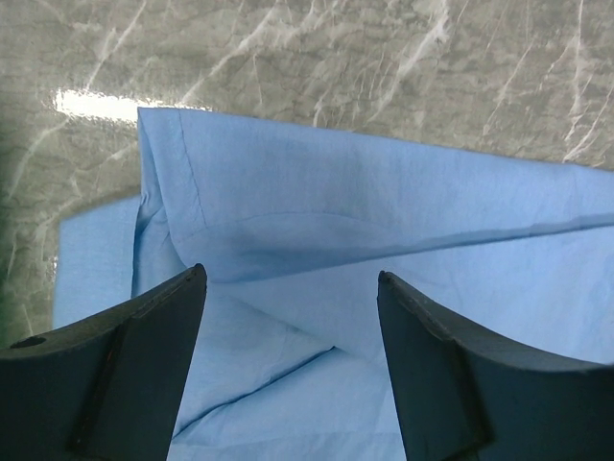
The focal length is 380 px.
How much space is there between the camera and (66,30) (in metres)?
0.19

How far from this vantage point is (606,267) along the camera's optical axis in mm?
299

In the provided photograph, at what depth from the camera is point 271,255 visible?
9.18 inches

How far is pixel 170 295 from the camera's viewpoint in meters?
0.11

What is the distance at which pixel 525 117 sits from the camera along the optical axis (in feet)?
0.89

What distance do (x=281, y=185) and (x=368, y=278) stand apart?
83 millimetres

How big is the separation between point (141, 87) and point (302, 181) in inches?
4.16

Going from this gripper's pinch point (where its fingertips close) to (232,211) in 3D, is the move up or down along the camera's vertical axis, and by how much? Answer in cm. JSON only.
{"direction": "up", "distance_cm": 3.0}

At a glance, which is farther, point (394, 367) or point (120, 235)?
point (120, 235)

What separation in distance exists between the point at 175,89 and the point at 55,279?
0.12 m

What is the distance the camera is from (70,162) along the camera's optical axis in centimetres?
20.7

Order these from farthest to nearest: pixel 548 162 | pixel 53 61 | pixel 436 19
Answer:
pixel 548 162
pixel 436 19
pixel 53 61

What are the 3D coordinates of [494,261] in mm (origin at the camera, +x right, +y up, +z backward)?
(135, -21, -268)

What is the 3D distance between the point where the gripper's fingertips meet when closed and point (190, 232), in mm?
91

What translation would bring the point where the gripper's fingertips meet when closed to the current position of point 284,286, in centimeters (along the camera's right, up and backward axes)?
(-0.8, -1.6, -9.0)

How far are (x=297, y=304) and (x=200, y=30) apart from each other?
17.3 cm

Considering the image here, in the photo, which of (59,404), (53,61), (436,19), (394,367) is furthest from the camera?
(436,19)

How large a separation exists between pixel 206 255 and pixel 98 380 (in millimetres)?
148

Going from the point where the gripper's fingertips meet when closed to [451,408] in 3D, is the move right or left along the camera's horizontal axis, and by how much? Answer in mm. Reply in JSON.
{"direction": "right", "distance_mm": 35}

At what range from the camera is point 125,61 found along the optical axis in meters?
0.20

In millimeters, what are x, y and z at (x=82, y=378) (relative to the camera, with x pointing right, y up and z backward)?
(-42, -27, -69)

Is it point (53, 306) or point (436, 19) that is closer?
point (53, 306)

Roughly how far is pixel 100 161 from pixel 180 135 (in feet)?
0.16

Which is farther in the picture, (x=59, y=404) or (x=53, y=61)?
(x=53, y=61)

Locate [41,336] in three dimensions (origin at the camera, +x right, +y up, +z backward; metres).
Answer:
(-0.057, -0.022, -0.080)

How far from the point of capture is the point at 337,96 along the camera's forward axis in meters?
0.23

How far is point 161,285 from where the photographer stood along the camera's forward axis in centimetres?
12.1
